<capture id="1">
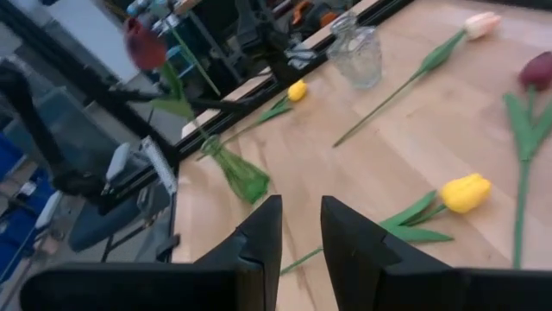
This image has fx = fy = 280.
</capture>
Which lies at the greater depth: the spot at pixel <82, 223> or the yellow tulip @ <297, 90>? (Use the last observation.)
Of the spot at pixel <82, 223> and the yellow tulip @ <297, 90>, the more remote from the camera is the spot at pixel <82, 223>.
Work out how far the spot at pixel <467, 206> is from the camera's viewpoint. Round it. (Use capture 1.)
The spot at pixel <467, 206> is at a depth of 0.28 m.
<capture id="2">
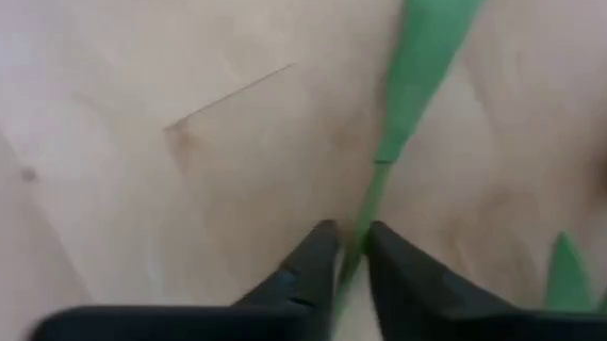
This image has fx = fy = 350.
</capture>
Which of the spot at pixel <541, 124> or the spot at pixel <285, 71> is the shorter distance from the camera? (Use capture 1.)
Of the spot at pixel <541, 124> and the spot at pixel <285, 71>, the lower depth value goes to the spot at pixel <541, 124>.
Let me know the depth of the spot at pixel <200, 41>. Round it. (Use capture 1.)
The spot at pixel <200, 41> lies at roughly 2.63 m from the camera.
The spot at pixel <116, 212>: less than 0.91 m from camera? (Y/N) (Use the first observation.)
N.
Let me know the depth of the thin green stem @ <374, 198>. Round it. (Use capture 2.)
The distance from the camera to the thin green stem @ <374, 198> is 0.10 m.
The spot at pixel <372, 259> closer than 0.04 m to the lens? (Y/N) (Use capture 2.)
N.
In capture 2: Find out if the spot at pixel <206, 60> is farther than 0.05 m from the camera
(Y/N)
Y.
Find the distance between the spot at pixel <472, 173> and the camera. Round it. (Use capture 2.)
The z-distance from the camera to the spot at pixel <472, 173> is 0.09 m.
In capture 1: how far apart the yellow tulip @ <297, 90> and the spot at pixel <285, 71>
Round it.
The distance from the yellow tulip @ <297, 90> to the spot at pixel <285, 71> is 0.09 m.
